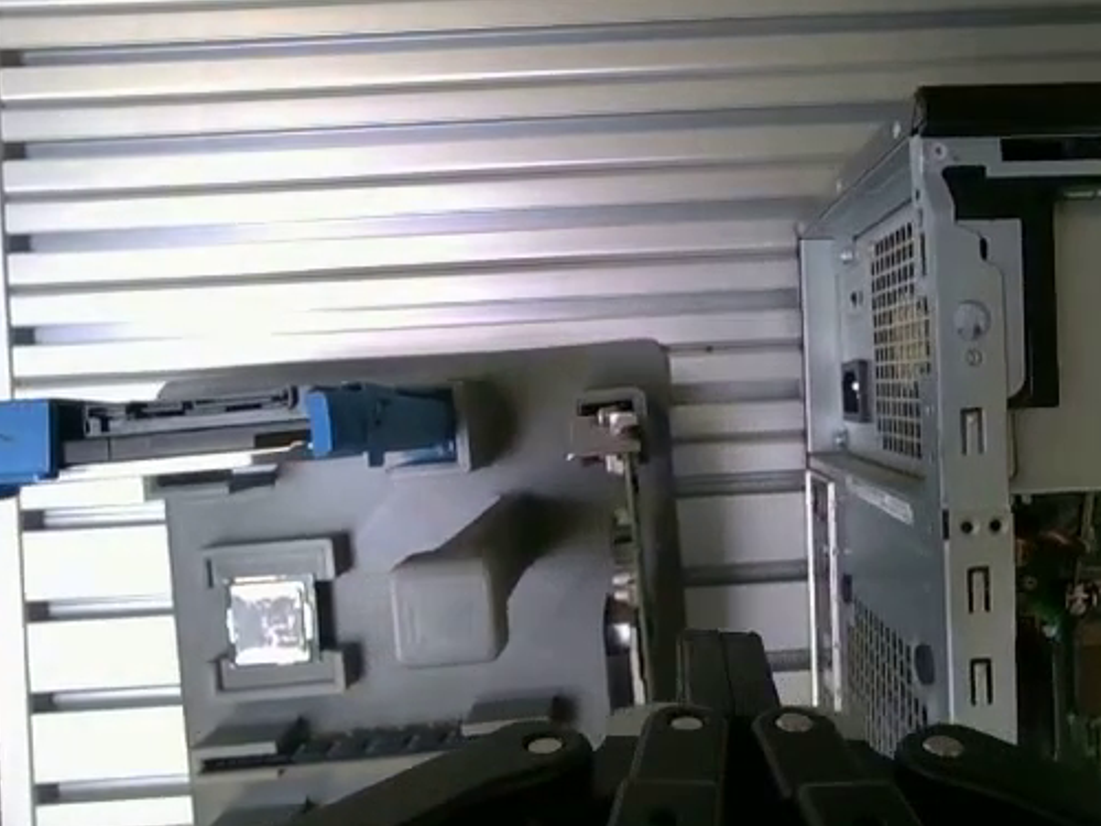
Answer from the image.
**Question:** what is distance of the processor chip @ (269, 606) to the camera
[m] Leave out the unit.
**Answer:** 0.356

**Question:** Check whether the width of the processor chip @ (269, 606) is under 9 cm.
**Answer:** yes

